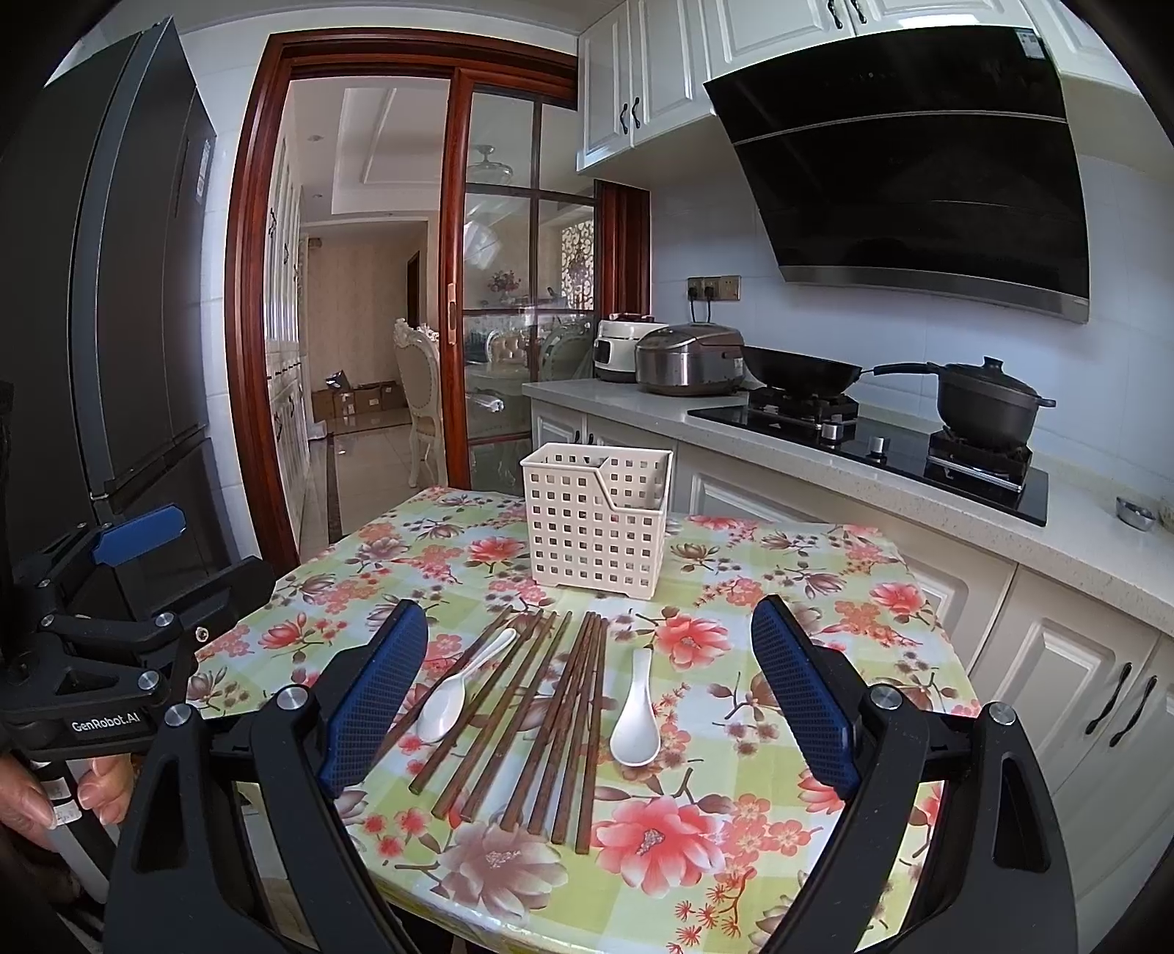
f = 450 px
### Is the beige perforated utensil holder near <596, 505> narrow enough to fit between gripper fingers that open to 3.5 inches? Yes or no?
No

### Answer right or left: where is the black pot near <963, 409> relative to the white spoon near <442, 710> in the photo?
Right

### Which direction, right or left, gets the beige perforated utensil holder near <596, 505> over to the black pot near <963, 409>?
Right

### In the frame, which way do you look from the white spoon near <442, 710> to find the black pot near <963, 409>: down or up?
Up

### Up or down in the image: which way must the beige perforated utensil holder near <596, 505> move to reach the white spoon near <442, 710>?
Down

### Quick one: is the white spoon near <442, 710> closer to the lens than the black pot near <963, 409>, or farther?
Closer

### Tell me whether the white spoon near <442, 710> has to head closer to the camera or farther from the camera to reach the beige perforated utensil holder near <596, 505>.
Farther

